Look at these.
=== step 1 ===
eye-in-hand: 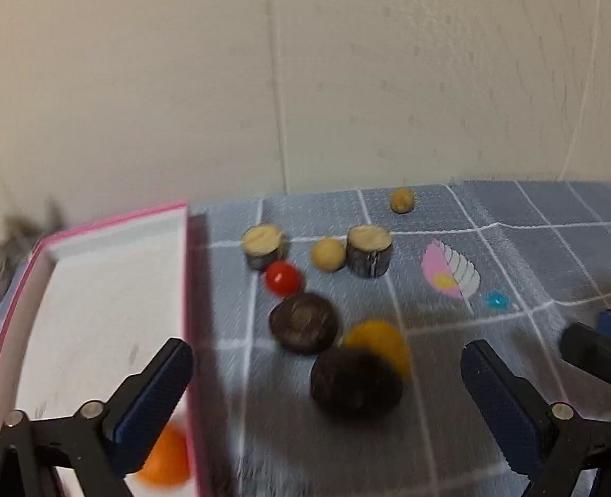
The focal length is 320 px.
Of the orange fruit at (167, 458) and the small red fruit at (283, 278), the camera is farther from the small red fruit.
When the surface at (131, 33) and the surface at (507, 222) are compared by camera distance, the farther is the surface at (507, 222).
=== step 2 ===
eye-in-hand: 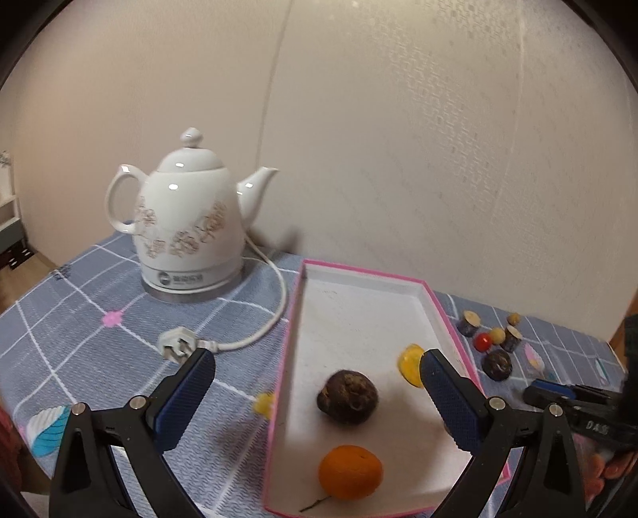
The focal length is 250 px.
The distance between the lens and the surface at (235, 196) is 0.26 m.
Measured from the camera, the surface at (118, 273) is 0.28 m away.
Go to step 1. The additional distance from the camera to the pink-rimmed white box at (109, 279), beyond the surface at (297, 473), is 0.12 m.
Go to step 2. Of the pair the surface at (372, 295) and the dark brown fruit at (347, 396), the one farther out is the surface at (372, 295).
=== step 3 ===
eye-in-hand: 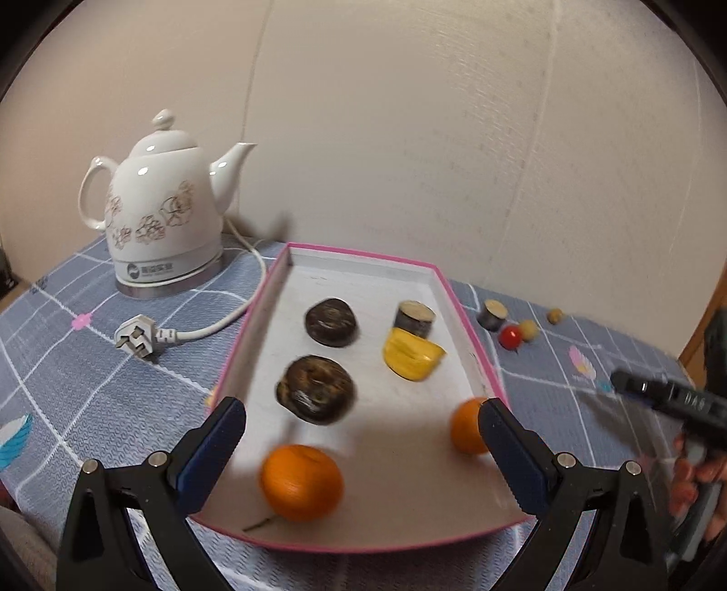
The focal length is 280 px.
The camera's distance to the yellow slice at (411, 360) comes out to 0.21 m.
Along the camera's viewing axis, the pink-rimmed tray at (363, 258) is 0.34 m out.
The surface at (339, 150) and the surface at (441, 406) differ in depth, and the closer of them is the surface at (441, 406).
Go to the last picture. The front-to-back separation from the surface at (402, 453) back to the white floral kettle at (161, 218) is 0.04 m.
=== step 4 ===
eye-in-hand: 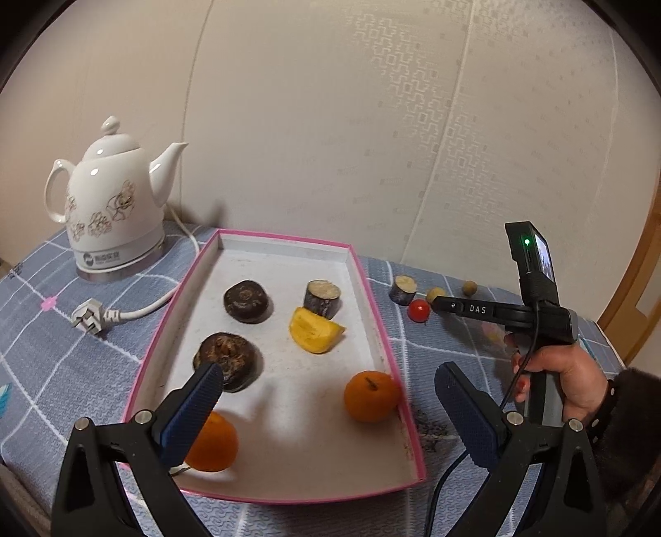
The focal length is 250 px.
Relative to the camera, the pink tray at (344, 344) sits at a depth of 0.24 m.
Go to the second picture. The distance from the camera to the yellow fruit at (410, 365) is 0.21 m.
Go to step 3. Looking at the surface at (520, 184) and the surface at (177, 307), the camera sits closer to the surface at (177, 307).
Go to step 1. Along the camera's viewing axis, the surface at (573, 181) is 0.35 m out.
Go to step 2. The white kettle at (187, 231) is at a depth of 0.23 m.
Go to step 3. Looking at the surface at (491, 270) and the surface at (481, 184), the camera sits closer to the surface at (481, 184).
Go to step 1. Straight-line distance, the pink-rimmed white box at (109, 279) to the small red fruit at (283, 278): 0.17 m.
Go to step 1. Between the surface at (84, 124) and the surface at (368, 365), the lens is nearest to the surface at (368, 365).
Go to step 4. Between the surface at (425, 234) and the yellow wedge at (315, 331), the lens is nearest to the yellow wedge at (315, 331).
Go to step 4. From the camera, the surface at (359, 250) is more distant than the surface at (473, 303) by 0.20 m.
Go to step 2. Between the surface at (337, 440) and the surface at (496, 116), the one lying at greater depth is the surface at (496, 116).
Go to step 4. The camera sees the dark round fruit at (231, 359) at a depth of 0.17 m.
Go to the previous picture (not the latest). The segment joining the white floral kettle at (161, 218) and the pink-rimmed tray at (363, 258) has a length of 0.23 m.
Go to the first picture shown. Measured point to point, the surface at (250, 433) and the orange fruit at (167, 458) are 0.05 m apart.
